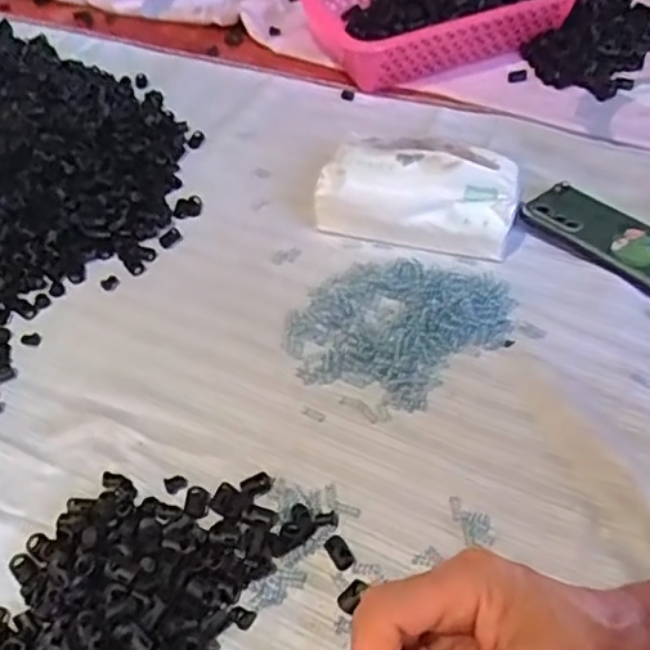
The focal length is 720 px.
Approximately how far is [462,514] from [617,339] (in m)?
0.20

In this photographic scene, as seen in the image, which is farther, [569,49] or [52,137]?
[569,49]

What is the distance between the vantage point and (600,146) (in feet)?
2.33

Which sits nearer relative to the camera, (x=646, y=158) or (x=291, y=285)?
(x=291, y=285)

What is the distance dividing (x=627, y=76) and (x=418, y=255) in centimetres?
39.0

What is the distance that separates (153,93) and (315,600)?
1.909 feet

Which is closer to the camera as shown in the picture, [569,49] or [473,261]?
[473,261]

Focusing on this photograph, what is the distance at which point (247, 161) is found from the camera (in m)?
0.72

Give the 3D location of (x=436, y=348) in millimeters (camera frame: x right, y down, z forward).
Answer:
(84, 18, 544)

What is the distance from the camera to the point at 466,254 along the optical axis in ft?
2.02

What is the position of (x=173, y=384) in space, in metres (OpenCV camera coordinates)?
(-0.114, 0.045, 0.534)

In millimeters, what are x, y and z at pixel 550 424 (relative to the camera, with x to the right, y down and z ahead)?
(157, 70, 503)

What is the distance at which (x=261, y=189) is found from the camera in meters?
0.69

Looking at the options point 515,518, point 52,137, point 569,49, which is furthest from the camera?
point 569,49

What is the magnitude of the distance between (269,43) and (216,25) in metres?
0.07

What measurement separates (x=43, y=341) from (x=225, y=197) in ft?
0.73

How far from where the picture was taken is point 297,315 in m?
0.58

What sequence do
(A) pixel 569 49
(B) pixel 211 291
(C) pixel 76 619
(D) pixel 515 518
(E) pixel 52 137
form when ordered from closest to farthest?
(C) pixel 76 619, (D) pixel 515 518, (B) pixel 211 291, (E) pixel 52 137, (A) pixel 569 49

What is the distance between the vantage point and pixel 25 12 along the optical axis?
0.96 meters

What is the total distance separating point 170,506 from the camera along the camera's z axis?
1.521 ft

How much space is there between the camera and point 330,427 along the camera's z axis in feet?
1.66

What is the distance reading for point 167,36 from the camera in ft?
2.99

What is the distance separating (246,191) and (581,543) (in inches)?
17.02
